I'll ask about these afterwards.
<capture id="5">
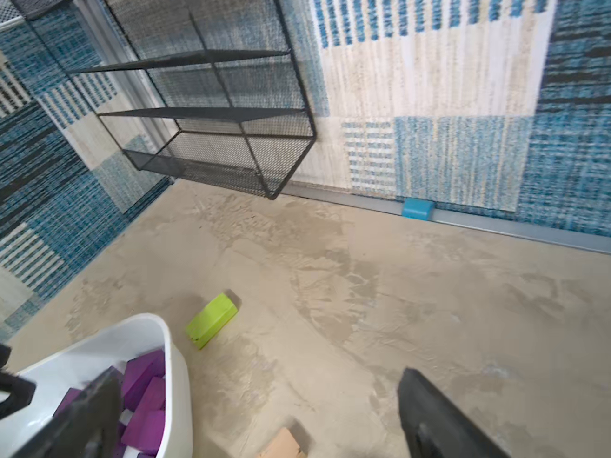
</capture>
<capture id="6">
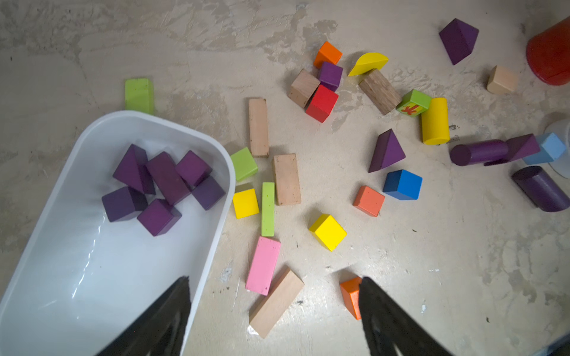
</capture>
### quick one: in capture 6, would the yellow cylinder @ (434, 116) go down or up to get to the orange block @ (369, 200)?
Down

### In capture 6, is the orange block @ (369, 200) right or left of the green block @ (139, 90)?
Right

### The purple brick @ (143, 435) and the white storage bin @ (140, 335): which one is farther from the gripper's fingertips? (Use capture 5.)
The white storage bin

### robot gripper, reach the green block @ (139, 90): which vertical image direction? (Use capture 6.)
Up

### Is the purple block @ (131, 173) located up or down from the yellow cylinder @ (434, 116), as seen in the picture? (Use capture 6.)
Down

